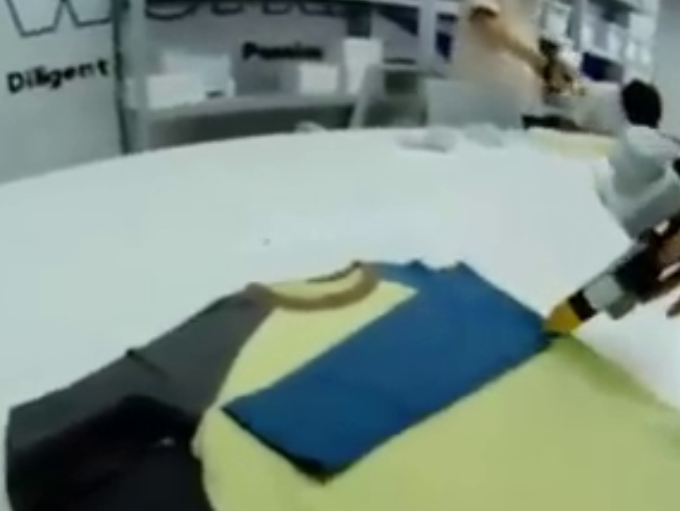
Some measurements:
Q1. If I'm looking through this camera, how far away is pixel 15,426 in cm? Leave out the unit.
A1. 27.1

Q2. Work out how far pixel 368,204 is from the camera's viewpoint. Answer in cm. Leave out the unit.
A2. 74.2

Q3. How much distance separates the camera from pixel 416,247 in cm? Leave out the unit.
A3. 60.4

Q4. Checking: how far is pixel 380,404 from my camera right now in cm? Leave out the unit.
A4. 33.6

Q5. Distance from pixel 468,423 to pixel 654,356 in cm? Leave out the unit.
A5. 24.6

